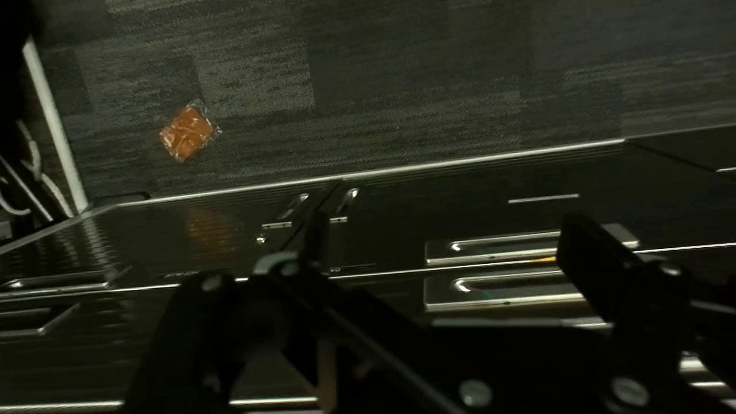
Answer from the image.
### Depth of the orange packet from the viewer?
The camera is 1071 mm from the orange packet.

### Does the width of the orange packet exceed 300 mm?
No

